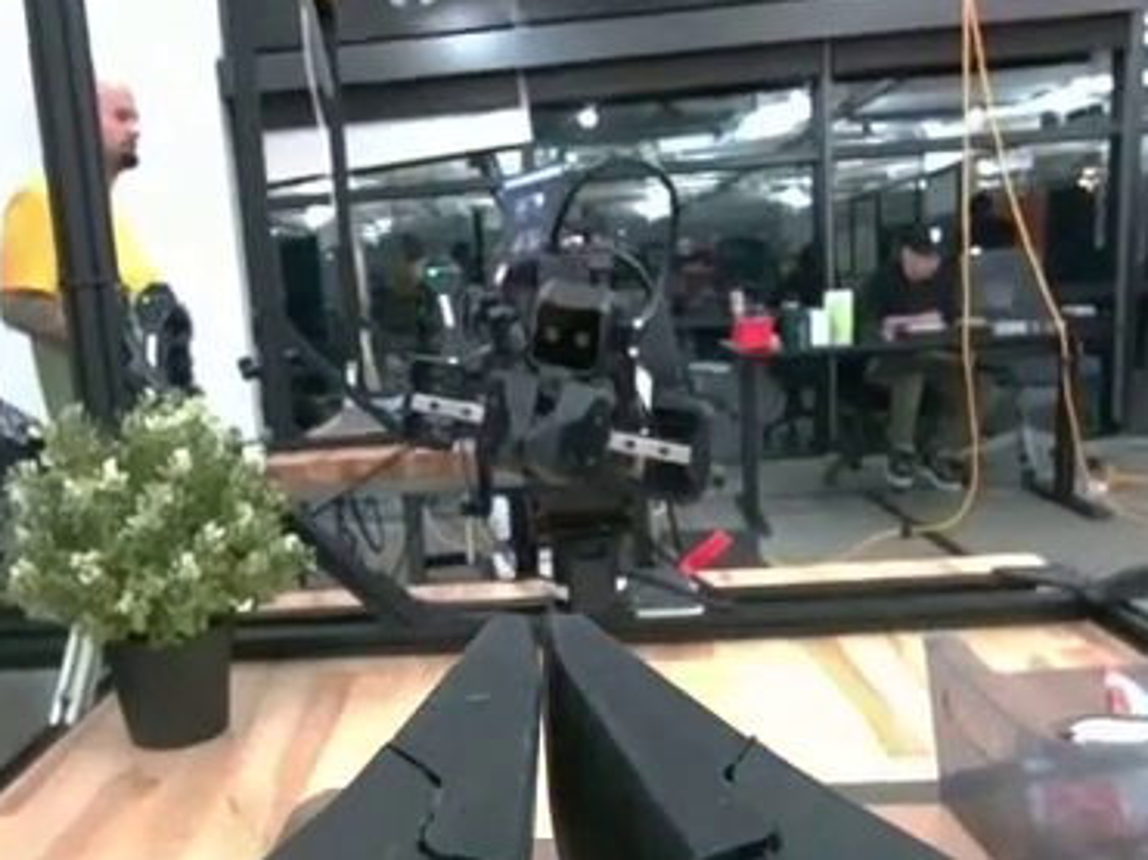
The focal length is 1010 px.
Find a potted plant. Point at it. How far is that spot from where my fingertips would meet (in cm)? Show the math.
Where the fingertips would meet: pixel (555, 665), depth ≈ 10.9 cm
Potted plant: pixel (144, 544), depth ≈ 57.1 cm
Forward = object depth - fingertip depth = 57.1 - 10.9 = 46.2 cm
Right of the fingertips ≈ -18.7 cm
Down from the fingertips ≈ 1.1 cm
Straight-line distance = √(forward² + right² + down²) = √(46.2² + (-18.7)² + 1.1²) = 49.9 cm
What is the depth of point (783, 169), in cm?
455.8
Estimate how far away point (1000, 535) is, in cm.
396.4
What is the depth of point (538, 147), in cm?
467.7
